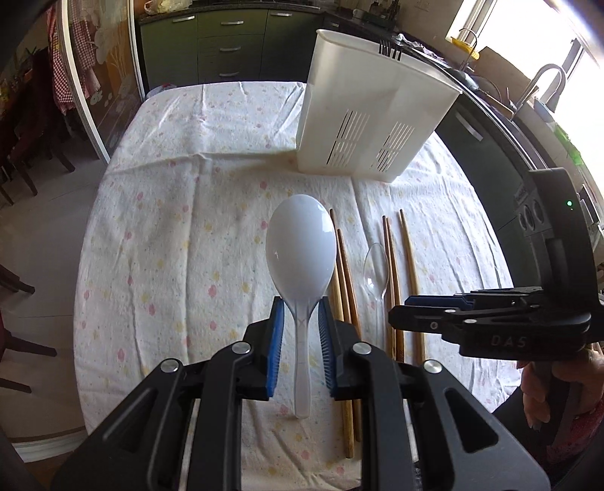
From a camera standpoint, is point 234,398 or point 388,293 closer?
point 234,398

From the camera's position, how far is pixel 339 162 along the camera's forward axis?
244 mm

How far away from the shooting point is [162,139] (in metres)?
0.253

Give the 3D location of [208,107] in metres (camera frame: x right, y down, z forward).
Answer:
(-0.143, -0.220, 0.298)

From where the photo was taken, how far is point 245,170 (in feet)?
0.812

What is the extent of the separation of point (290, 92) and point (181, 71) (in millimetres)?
1546

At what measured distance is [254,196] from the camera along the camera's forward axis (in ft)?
0.770

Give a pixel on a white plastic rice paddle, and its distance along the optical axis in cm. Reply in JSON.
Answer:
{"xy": [301, 249], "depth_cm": 11.3}

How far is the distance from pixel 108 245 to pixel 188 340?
5.24 inches

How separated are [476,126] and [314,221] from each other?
71.1 centimetres

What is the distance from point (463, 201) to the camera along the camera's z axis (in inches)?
12.16

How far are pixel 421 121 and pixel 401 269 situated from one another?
0.514 feet

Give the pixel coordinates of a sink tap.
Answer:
[563, 79]

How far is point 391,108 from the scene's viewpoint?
0.570 feet

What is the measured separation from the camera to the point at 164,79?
1.155 m

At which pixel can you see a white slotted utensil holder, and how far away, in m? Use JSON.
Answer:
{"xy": [374, 110], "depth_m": 0.177}

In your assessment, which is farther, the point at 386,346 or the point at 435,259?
the point at 435,259

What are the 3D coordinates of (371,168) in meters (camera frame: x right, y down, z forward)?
(0.083, -0.093, 0.253)

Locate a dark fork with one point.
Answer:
[390,50]

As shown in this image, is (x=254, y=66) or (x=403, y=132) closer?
(x=403, y=132)

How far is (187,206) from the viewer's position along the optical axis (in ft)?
0.707
